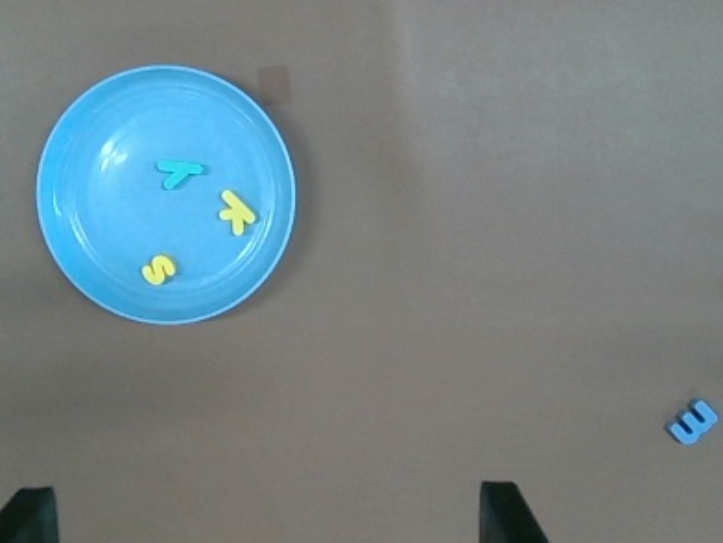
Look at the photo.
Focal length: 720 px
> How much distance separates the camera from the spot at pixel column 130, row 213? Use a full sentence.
From where the picture was taken, the spot at pixel column 130, row 213 is about 0.554 m away.
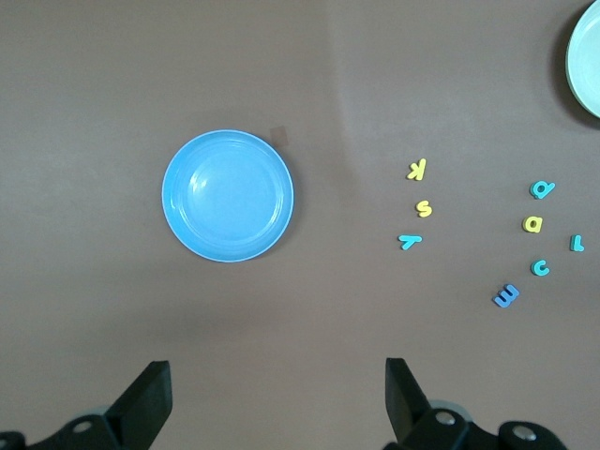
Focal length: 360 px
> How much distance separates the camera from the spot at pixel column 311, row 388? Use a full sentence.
From where the picture was taken, the spot at pixel column 311, row 388 is about 0.603 m away.
